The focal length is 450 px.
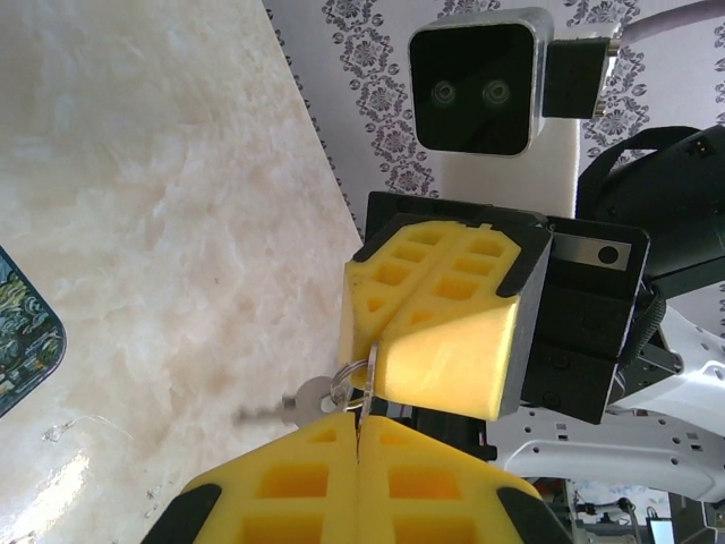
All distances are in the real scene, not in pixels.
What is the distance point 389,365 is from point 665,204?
0.163 meters

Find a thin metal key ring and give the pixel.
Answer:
[365,380]

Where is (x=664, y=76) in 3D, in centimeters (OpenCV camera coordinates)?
(34.9, -22.5, 49.7)

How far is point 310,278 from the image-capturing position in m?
0.479

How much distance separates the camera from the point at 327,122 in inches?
24.57

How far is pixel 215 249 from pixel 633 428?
391mm

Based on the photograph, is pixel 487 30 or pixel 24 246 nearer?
pixel 487 30

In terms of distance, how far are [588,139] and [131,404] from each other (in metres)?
0.568

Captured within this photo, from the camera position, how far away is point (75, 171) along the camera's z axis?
0.257m

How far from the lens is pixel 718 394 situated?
0.900ft

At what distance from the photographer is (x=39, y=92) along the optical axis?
24.6cm

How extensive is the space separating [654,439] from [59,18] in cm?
54.1

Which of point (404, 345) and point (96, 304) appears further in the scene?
point (96, 304)

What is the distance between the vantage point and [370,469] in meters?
0.069

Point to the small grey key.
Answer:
[297,401]

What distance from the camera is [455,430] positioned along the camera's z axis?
410 millimetres

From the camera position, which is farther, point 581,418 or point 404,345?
point 581,418

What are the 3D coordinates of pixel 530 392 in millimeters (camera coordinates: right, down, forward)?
(64, 42, 161)

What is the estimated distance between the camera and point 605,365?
14.8 cm
